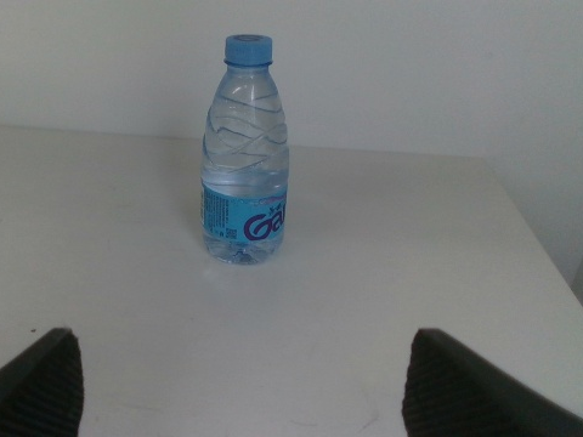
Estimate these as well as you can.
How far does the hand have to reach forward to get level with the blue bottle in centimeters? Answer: 27.0 cm.
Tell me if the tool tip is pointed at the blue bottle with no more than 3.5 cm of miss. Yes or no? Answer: Yes.
